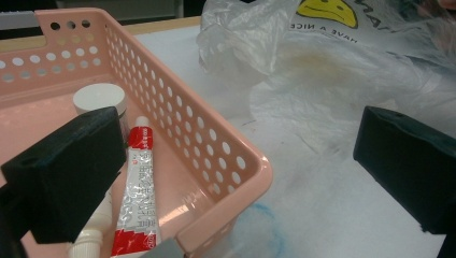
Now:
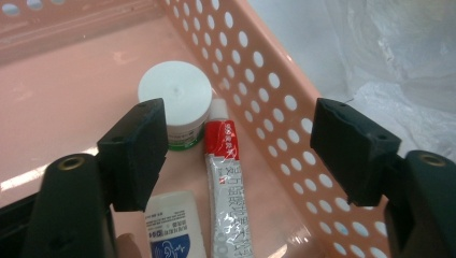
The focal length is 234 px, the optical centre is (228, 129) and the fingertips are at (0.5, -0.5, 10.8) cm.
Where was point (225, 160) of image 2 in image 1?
[140, 150]
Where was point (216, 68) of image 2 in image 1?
[142, 99]
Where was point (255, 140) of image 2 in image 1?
[166, 138]
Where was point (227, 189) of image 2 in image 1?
[138, 167]
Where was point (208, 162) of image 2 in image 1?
[127, 152]
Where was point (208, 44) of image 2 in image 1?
[141, 91]
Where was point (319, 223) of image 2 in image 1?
[212, 186]
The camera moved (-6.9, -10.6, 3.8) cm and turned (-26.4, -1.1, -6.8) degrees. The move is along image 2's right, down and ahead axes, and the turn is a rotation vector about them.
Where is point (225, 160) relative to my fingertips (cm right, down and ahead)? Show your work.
Match in image 1: (140, 150)
Lens distortion: small
Without the rotation = (140, 150) rotated by (26.4, 1.1, 6.8) degrees = (143, 27)
Shift in y = 27 − 160 = -133 px
Pixels from centre = 27 − 129 = -102 px
Depth = (focal length × move down − pixels from centre × move ahead) / shift = (234 × (-10.6) − (-102) × 3.8) / (-133) = (-2480.4 − (-387.6)) / (-133) = -2092.8 / (-133) = 15.7 cm
Right of the camera = (x − centre x) × depth / focal length = (225 − 228) × 15.7 / 234 = -0.2 cm
Down from the camera = (y − centre y) × depth / focal length = (160 − 129) × 15.7 / 234 = 2.1 cm
From the fingertips = (right, down, depth) − fingertips = (-0.2, 2.1, 15.7) − (0.5, -0.5, 10.8) = (-0.7, 2.6, 4.9) cm
If I closed now, would that point be between the fingertips? no
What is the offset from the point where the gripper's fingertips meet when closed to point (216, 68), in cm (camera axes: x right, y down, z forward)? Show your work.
Match in image 1: (142, 99)
Lens distortion: small
Without the rotation = (142, 99) rotated by (26.4, 1.1, 6.8) degrees = (142, -39)
Shift in y = -39 − 68 = -107 px
Pixels from centre = -39 − 129 = -168 px
Depth = (focal length × move down − pixels from centre × move ahead) / shift = (234 × (-10.6) − (-168) × 3.8) / (-107) = (-2480.4 − (-638.4)) / (-107) = -1842 / (-107) = 17.2 cm
Right of the camera = (x − centre x) × depth / focal length = (216 − 228) × 17.2 / 234 = -0.9 cm
Down from the camera = (y − centre y) × depth / focal length = (68 − 129) × 17.2 / 234 = -4.5 cm
From the fingertips = (right, down, depth) − fingertips = (-0.9, -4.5, 17.2) − (0.5, -0.5, 10.8) = (-1.4, -4.0, 6.4) cm
If I closed now, would that point be between the fingertips? no
